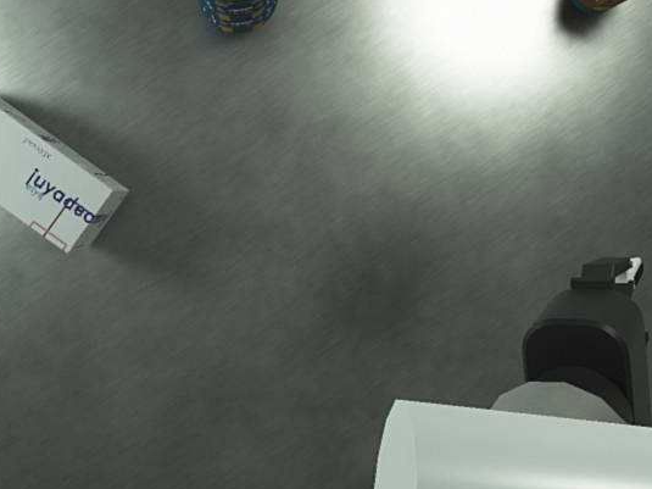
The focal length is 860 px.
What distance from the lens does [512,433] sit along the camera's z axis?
13.42 inches

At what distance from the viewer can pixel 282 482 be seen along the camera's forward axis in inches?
33.20

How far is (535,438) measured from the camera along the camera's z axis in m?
0.34

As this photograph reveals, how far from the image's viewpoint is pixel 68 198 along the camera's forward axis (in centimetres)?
72.4

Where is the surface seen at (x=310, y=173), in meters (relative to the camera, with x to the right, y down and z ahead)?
(-0.015, -0.068, 0.827)

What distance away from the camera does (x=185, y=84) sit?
81.3 centimetres

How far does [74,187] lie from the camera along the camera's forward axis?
724 mm

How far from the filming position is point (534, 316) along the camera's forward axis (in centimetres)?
85.2

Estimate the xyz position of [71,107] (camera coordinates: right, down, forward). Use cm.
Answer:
(-24.4, -13.0, 80.6)

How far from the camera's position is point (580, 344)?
45.2 cm

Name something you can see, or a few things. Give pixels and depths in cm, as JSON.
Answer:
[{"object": "box", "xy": [21, 166], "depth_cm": 71.9}]
